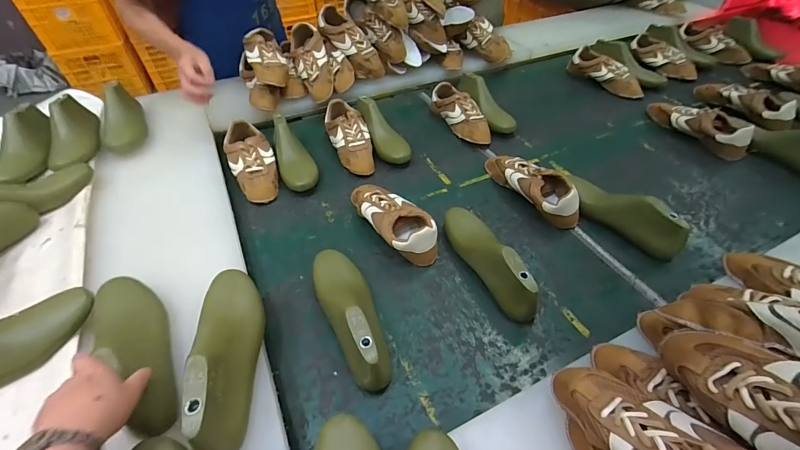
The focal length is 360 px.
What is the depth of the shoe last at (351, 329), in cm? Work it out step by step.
Edges: (323, 250), (385, 388)
True size parallel to the image plane ≈ 22.7 cm
Apparent size = √((385 − 323)² + (388 − 250)²) = 151 px
Distance = focal length × true size / apparent size = 360 × 22.7 / 151 = 54.1 cm
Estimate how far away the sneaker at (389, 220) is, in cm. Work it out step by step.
Edges: (353, 189), (437, 256)
True size parallel to the image plane ≈ 20.3 cm
Apparent size = √((437 − 353)² + (256 − 189)²) = 107 px
Distance = focal length × true size / apparent size = 360 × 20.3 / 107 = 68.3 cm
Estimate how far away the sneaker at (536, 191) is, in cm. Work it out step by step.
Edges: (489, 158), (576, 225)
True size parallel to the image plane ≈ 23.0 cm
Apparent size = √((576 − 489)² + (225 − 158)²) = 110 px
Distance = focal length × true size / apparent size = 360 × 23.0 / 110 = 75.3 cm
